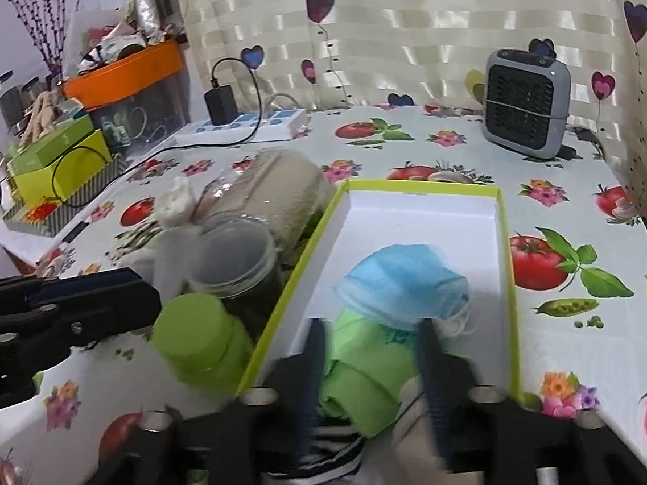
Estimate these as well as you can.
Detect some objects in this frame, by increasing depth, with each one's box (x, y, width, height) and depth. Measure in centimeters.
- green-lidded jar: [151, 293, 102, 99], 17.7 cm
- green cloth: [320, 310, 98, 127], 19.3 cm
- blue face mask: [336, 244, 135, 92], 22.7 cm
- beige plastic-wrapped package: [195, 148, 138, 106], 30.0 cm
- yellow green box: [238, 179, 283, 218], 32.1 cm
- gray fan heater: [484, 49, 87, 110], 37.2 cm
- white power strip: [171, 109, 139, 37], 52.3 cm
- black power adapter: [204, 81, 35, 44], 54.1 cm
- plastic bin with orange lid: [63, 40, 125, 117], 58.7 cm

